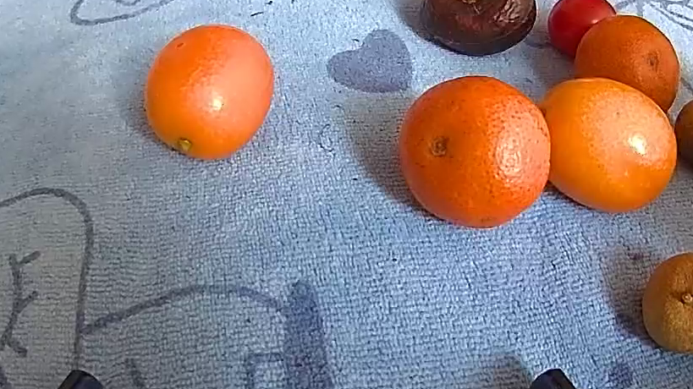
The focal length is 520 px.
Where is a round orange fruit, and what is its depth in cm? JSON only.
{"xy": [475, 149], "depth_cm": 11.4}
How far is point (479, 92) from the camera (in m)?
0.118
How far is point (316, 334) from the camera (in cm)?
11.9
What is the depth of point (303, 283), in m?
0.127
